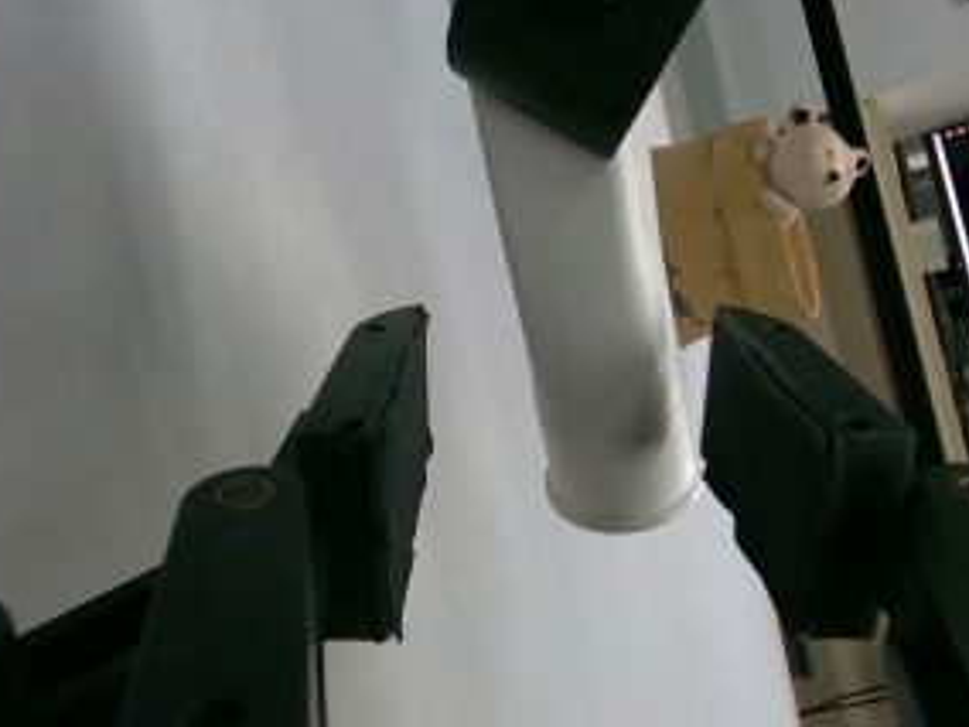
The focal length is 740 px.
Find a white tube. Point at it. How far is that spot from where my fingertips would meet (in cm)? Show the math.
Where the fingertips would meet: pixel (565, 360), depth ≈ 11.2 cm
White tube: pixel (571, 196), depth ≈ 8.2 cm
Ahead = object depth - fingertip depth = 8.2 - 11.2 = -3.0 cm
Right of the fingertips ≈ -0.2 cm
Down from the fingertips ≈ -2.0 cm
Total distance = √(ahead² + right² + down²) = √((-3.0)² + (-0.2)² + (-2.0)²) = 3.6 cm
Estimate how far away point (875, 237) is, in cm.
105.9
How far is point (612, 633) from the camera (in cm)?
24.3
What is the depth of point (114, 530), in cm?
11.0
